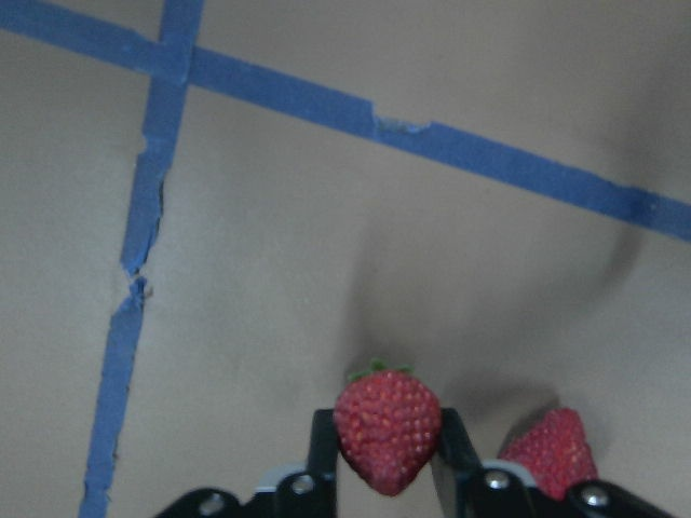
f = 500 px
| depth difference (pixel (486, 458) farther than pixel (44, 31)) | 0.039 meters |
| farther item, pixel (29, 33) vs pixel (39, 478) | pixel (39, 478) |
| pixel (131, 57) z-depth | 0.132 meters |
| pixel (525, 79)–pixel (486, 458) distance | 0.121 meters |
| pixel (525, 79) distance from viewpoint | 0.131 meters |
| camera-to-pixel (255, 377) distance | 0.162 meters |
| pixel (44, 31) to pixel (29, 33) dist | 0.004 meters |
